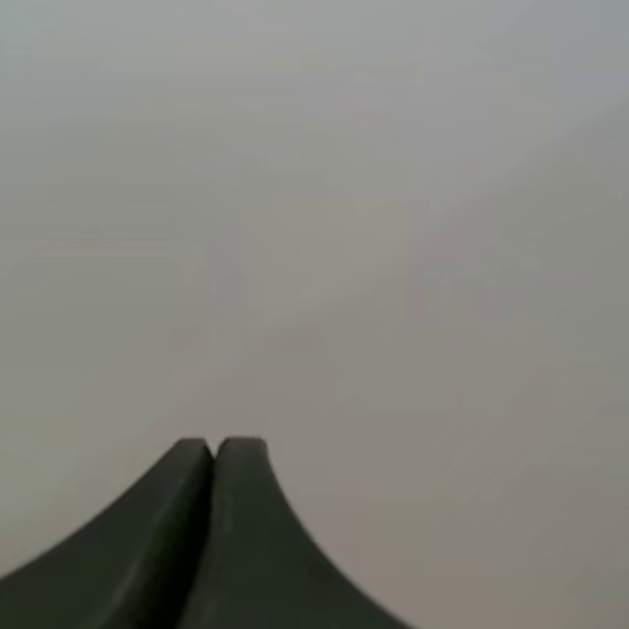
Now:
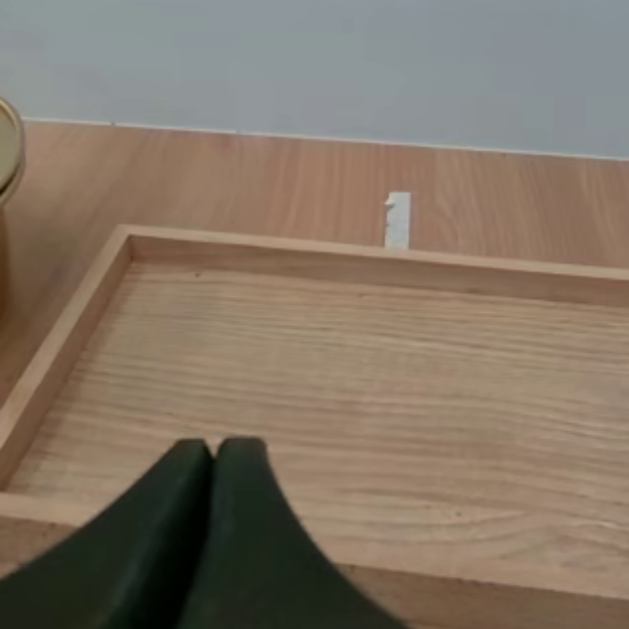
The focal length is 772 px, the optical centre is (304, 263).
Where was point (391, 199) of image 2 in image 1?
out of view
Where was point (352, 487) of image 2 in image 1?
out of view
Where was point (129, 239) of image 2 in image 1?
out of view
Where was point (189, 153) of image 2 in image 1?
out of view
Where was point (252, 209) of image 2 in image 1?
out of view
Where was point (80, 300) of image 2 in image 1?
out of view
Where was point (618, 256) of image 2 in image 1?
out of view
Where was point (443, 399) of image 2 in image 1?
out of view
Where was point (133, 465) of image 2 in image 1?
out of view
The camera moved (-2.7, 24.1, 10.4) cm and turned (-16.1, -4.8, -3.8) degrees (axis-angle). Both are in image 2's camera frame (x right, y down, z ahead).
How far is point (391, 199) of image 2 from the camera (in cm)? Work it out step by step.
In image 1: out of view, so can't triangulate
Depth ≈ 42.3 cm
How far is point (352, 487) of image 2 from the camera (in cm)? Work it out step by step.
In image 1: out of view, so can't triangulate
Depth ≈ 25.6 cm
